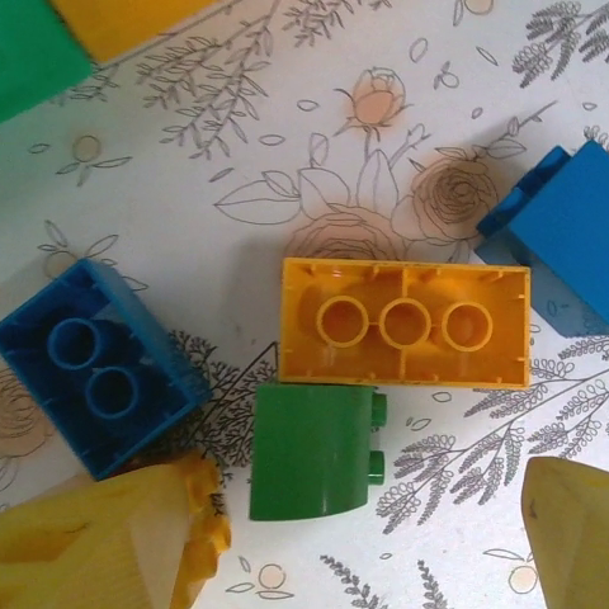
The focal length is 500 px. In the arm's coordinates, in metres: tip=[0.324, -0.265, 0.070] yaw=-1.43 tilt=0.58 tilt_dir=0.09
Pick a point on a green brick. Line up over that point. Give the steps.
Green brick: at (312, 449)
Where the gripper would land: (350, 459)
Gap right in the image ~ -0.009 m
Gap up in the image ~ 0.003 m
Image right, in the arm's axes = (cos(yaw), sin(yaw)) = (cos(-1.43), sin(-1.43)) = (0.140, -0.990)
Image up, in the arm's axes = (-sin(yaw), cos(yaw)) = (0.990, 0.140)
Move = gap right * image right + gap up * image up = -0.009 * (0.140, -0.990) + 0.003 * (0.990, 0.140) = (0.002, 0.009) m
Goal = tip + move = (0.324, -0.265) + (0.002, 0.009) = (0.326, -0.256) m
Distance to move = sqrt(0.002**2 + 0.009**2) = 0.009 m
Lined up before moving (within 0.02 m)? 0.009 < 0.02, so yes
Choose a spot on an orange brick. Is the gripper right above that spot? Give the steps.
Orange brick: at (405, 321)
Where the gripper would land: (350, 459)
Gap right in the image ~ 0.015 m
Gap up in the image ~ 0.034 m
Image right, in the arm's axes = (cos(yaw), sin(yaw)) = (cos(-1.43), sin(-1.43)) = (0.140, -0.990)
Image up, in the arm's axes = (-sin(yaw), cos(yaw)) = (0.990, 0.140)
Move = gap right * image right + gap up * image up = 0.015 * (0.140, -0.990) + 0.034 * (0.990, 0.140) = (0.036, -0.010) m
Goal = tip + move = (0.324, -0.265) + (0.036, -0.010) = (0.360, -0.275) m
Distance to move = sqrt(0.036**2 + (-0.010)**2) = 0.037 m
Lined up (within 0.02 m)? 0.037 >= 0.02, so no
